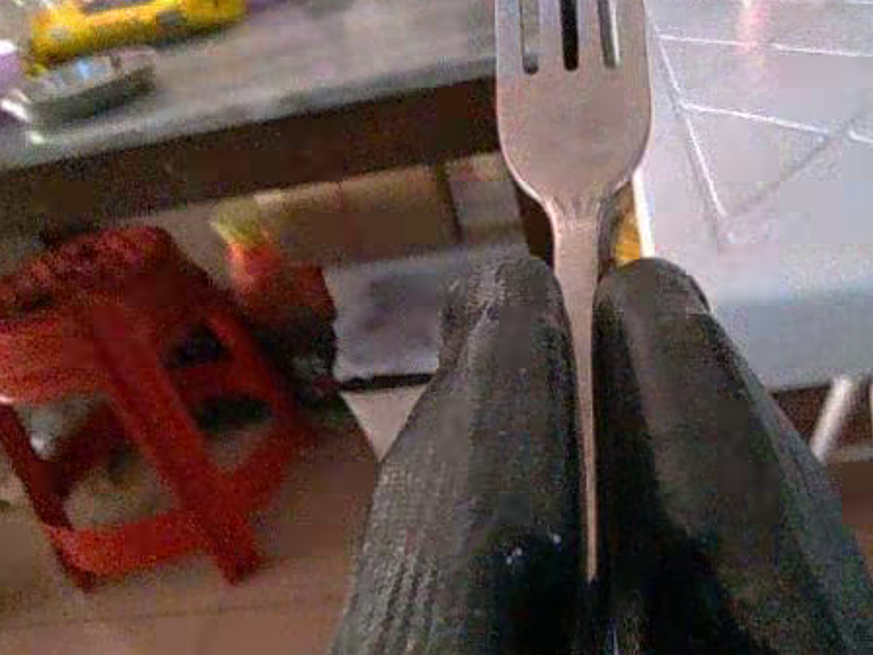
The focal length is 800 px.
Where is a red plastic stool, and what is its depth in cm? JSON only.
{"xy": [90, 318], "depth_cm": 94.9}
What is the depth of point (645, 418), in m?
0.07
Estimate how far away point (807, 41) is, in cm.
48.3
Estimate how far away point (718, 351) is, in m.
0.07
